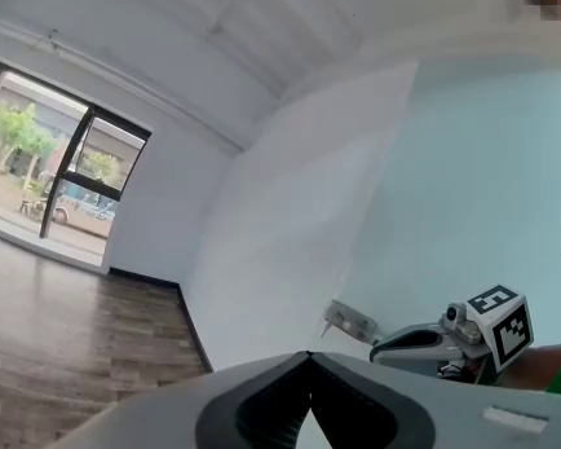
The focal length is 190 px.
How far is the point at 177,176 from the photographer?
92.98 inches

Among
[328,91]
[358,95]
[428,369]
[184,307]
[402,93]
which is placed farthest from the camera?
[184,307]

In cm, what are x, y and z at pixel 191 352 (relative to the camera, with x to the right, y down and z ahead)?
(-79.9, 105.3, 141.0)

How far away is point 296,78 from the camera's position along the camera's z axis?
2.568 m

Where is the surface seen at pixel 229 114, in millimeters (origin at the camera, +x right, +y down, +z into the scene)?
(-686, -1442, 2476)

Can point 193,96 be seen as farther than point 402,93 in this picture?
Yes

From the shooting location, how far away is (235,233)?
5.321ft

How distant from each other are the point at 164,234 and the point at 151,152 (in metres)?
1.004

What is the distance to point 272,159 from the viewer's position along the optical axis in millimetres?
1693

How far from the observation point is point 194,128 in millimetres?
2370

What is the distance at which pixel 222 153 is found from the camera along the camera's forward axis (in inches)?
102.35

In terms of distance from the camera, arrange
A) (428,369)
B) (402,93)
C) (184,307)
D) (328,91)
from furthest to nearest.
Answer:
1. (184,307)
2. (328,91)
3. (402,93)
4. (428,369)

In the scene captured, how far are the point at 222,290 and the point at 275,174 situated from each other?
3.178 ft

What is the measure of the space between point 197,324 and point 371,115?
2.093 metres

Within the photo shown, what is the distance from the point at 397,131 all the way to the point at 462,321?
2.942ft

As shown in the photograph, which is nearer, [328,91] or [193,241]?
[328,91]

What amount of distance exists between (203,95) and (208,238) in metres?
1.783

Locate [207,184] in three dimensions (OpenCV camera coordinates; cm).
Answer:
(-95.1, -53.3, 255.7)

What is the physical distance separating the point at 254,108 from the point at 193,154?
1.033 m

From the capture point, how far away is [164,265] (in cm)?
239.2

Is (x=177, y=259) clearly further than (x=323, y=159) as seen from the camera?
Yes

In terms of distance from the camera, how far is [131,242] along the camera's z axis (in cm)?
215.4

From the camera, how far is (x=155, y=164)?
7.251ft
